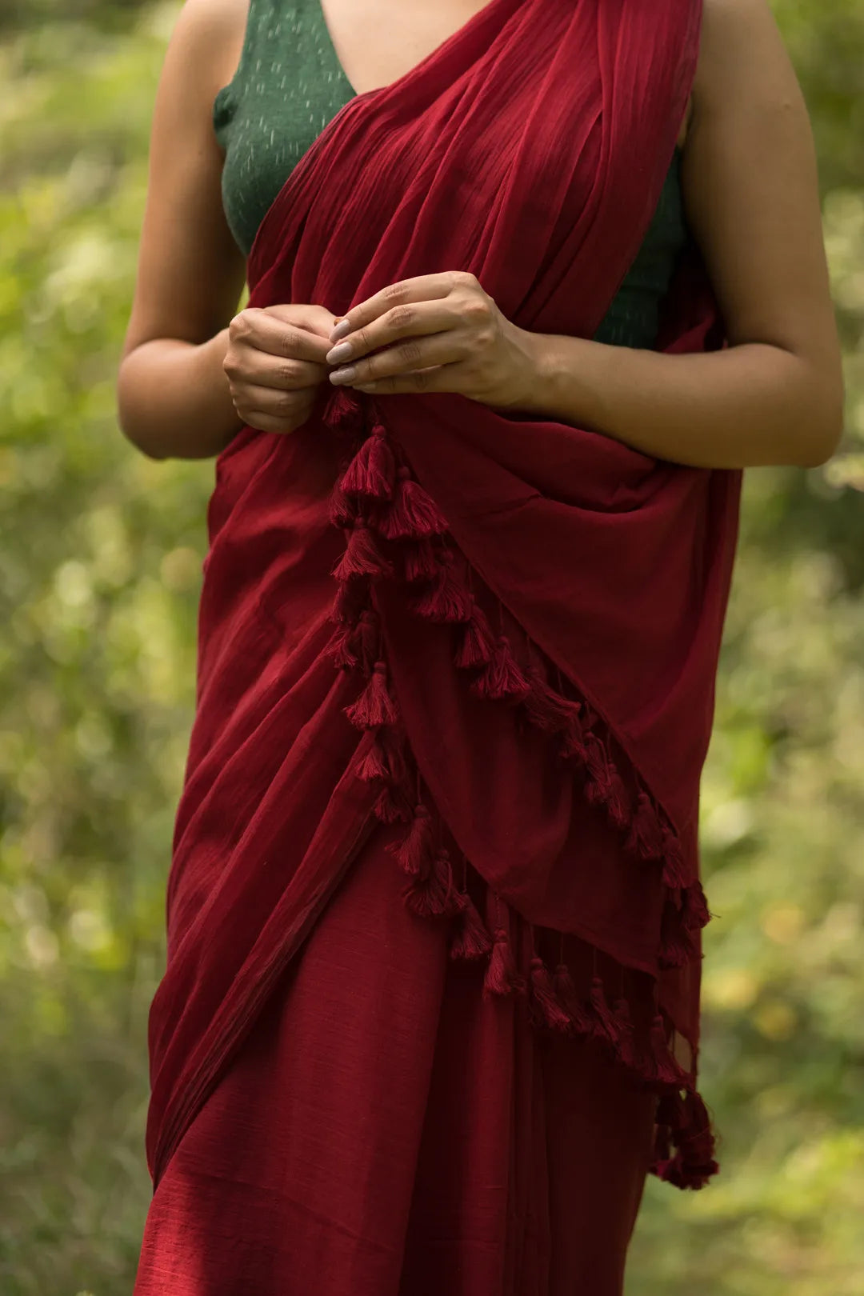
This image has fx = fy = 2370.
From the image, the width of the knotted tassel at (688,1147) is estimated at 0.04 m.
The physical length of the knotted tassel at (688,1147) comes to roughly 0.07 m.
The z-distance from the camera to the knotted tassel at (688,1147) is 1.74 m.
